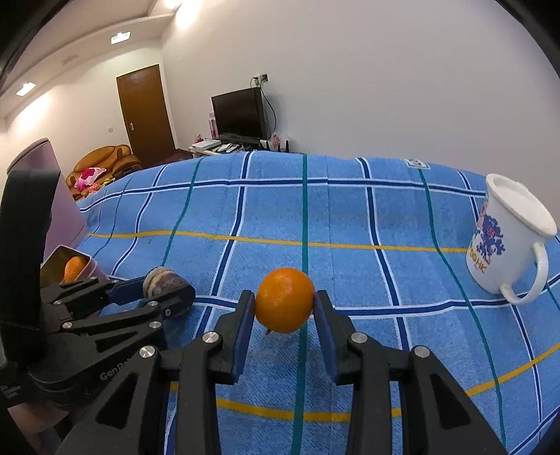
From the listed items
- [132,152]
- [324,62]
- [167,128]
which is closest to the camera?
[324,62]

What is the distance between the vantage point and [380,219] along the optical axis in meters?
0.221

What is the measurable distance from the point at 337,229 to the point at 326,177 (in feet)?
0.209

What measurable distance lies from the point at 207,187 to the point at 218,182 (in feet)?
0.057

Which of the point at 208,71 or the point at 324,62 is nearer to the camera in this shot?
the point at 324,62

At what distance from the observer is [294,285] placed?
116mm

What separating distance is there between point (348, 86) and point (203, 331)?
4.378 ft

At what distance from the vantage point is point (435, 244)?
7.85 inches

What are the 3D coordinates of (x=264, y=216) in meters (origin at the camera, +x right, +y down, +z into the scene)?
(-0.021, -0.028, 0.245)

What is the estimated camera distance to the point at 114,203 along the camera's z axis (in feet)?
0.951

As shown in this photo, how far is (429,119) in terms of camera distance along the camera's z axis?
737 millimetres

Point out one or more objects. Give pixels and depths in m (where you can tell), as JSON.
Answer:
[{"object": "orange", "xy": [284, 300], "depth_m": 0.112}, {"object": "white mug", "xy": [508, 242]}]

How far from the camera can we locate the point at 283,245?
0.717 feet

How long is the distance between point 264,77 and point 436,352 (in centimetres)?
185.0

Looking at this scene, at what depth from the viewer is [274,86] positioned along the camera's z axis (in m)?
1.327

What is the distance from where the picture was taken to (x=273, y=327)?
0.114m

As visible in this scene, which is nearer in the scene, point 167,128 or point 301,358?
point 301,358

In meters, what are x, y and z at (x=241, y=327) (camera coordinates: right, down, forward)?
(-0.018, 0.037, 0.087)
